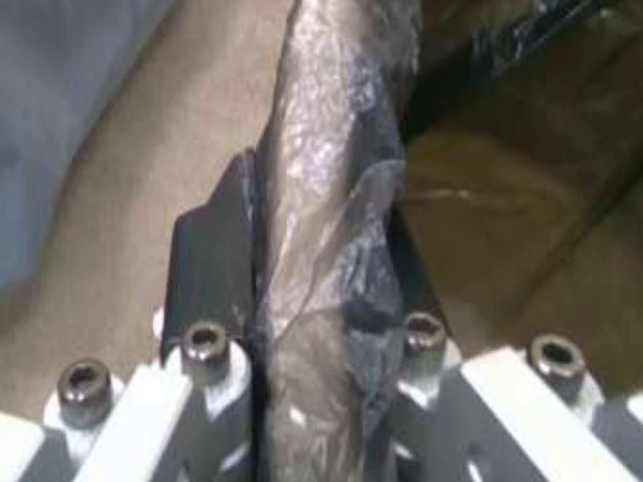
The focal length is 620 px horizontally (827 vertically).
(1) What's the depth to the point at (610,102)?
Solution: 8.8 in
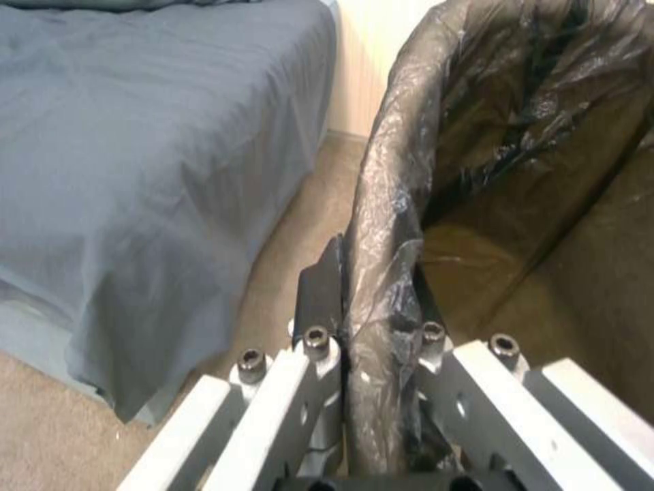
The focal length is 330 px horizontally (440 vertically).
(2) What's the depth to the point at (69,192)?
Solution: 12.3 in
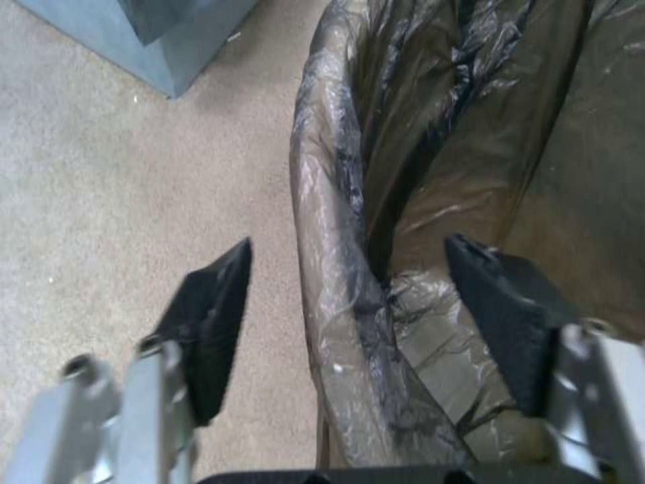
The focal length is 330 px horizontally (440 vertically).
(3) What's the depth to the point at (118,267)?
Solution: 13.7 in
